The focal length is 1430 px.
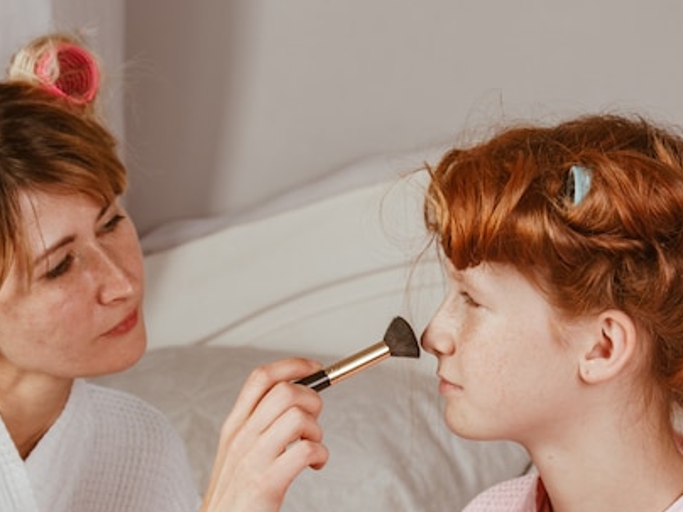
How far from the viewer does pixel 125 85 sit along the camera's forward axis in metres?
2.42

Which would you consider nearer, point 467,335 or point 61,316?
point 467,335

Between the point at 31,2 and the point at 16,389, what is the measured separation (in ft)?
2.31

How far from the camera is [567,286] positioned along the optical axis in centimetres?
112

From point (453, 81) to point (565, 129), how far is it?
119 cm

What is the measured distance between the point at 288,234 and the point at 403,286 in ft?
0.71

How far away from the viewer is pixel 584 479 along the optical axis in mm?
1175

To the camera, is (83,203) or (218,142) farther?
(218,142)

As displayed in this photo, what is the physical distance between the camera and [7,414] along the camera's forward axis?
1489 millimetres

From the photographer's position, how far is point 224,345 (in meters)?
2.41

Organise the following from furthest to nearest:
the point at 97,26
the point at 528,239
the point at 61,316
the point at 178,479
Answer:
the point at 97,26 → the point at 178,479 → the point at 61,316 → the point at 528,239

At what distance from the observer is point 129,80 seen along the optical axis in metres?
2.45

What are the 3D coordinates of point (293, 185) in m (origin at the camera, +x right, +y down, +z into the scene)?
(-0.08, -0.12, 2.45)

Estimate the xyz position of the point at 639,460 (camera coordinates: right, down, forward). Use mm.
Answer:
(244, 167, 1167)

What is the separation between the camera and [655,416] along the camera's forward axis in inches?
46.4

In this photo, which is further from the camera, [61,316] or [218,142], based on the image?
[218,142]

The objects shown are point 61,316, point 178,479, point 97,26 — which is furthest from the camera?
point 97,26

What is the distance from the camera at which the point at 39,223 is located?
135 cm

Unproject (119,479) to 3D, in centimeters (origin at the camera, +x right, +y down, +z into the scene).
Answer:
(-25, 25, 161)

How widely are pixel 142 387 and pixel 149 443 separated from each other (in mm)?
542

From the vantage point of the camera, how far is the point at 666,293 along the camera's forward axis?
1.09 m

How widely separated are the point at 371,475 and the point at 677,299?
0.97 meters

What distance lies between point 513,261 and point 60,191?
474 mm
